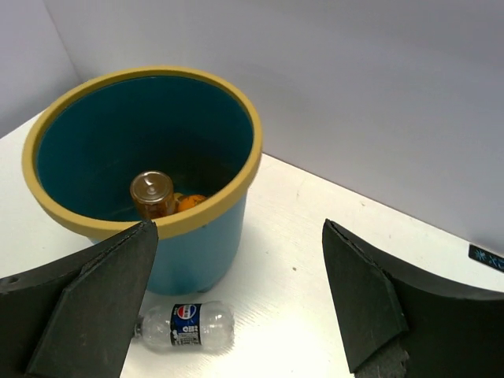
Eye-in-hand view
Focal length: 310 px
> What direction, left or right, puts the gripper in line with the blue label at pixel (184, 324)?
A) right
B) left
B
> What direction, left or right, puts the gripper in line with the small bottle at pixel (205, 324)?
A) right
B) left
B
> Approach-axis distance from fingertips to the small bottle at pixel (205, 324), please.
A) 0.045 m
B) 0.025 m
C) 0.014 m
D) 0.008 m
A
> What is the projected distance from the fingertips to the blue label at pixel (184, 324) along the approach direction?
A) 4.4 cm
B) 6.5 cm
A
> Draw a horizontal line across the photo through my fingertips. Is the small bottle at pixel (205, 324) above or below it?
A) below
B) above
A
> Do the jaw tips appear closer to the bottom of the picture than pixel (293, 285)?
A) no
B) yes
A
